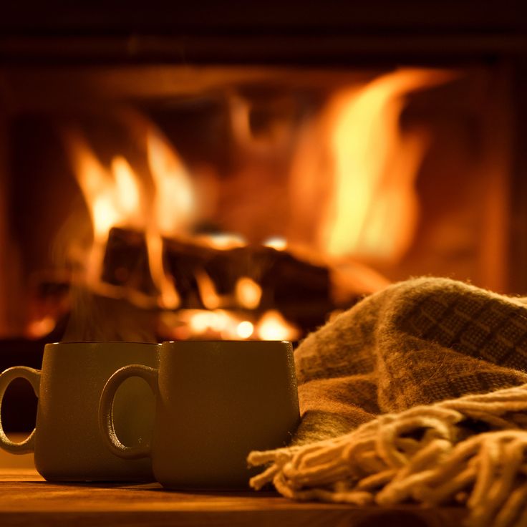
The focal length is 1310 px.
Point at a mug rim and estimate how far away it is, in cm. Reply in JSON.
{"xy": [227, 341], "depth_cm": 77.7}
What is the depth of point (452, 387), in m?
0.808
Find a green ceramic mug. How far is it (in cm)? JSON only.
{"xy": [210, 409], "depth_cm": 77.3}
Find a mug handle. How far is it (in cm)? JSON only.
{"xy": [109, 409], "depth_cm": 79.6}
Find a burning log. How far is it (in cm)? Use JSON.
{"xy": [224, 277], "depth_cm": 214.0}
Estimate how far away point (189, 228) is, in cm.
229.6
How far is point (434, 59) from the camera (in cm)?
220.9
